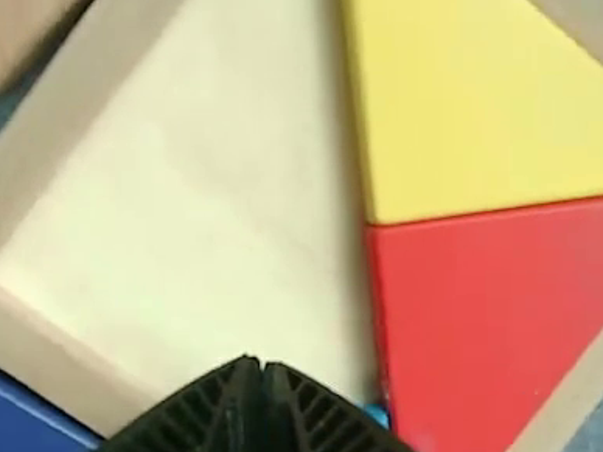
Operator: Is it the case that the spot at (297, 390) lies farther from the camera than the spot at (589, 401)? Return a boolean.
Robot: false
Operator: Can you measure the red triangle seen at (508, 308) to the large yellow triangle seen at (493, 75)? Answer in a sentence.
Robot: That's roughly 4 centimeters.
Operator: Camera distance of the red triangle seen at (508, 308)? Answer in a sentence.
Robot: The depth is 13 centimeters.
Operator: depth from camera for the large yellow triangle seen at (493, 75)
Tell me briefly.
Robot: 13 centimeters from the camera.
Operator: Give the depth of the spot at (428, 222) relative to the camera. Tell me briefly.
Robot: Depth: 13 centimeters.
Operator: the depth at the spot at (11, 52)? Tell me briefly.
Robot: Approximately 12 centimeters.
